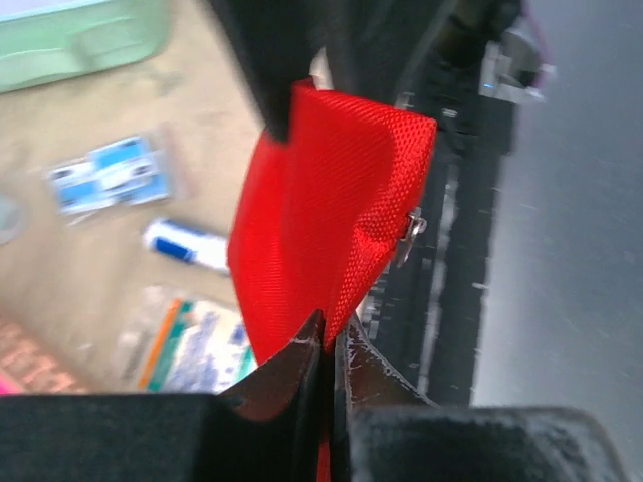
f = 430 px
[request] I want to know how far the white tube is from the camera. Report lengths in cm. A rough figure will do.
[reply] 39 centimetres
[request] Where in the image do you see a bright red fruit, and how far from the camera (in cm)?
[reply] not in view
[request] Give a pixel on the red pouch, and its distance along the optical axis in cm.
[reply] column 329, row 221, 13 centimetres
